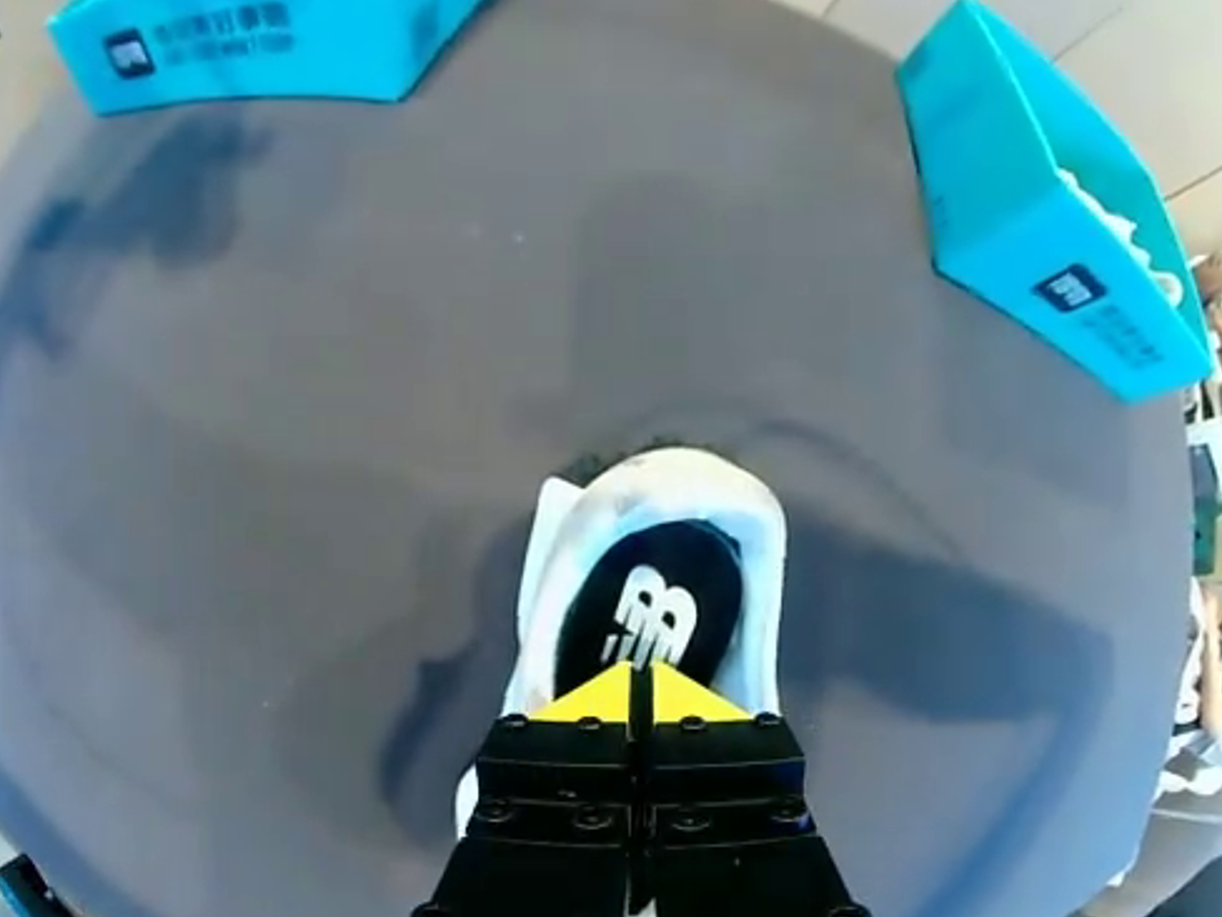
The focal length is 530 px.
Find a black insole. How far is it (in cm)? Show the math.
Pixel: (662, 600)
Edge pixels: (570, 612), (740, 598)
Size in pixels = √((740 − 570)² + (612 − 598)²) = 171 px
True size ≈ 5.4 cm
Distance = focal length × true size ÷ size in pixels = 530 × 5.4 ÷ 171 = 16.7 cm
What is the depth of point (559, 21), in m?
0.305
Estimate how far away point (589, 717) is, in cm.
9.1
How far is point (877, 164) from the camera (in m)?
0.356
